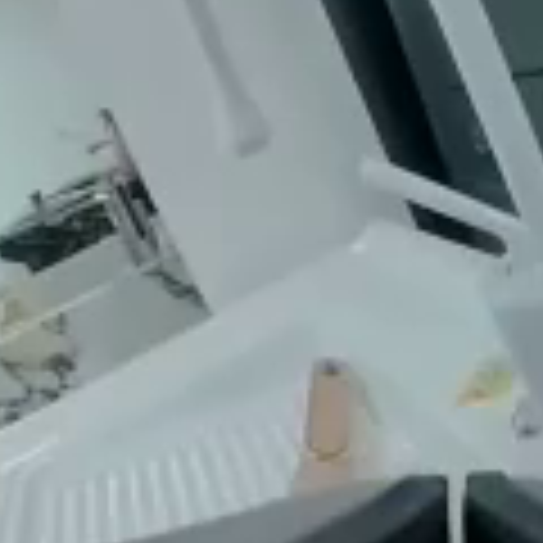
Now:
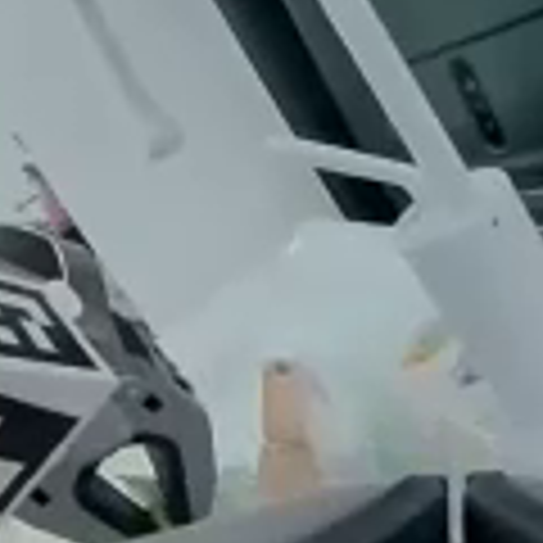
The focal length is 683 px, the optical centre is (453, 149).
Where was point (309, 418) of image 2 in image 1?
[354, 432]
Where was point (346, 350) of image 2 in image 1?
[404, 377]
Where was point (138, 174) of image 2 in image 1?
[215, 150]
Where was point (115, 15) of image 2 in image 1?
out of view
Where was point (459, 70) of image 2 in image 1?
out of view
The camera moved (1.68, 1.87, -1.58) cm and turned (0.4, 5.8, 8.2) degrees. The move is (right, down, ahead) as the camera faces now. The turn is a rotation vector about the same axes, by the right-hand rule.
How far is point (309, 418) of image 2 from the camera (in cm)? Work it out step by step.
Match in image 1: (354, 432)
Lens distortion: too large to triangulate
Estimated depth ≈ 47.3 cm
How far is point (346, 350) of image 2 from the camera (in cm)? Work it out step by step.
Match in image 1: (404, 377)
Lens distortion: too large to triangulate
Estimated depth ≈ 47.9 cm
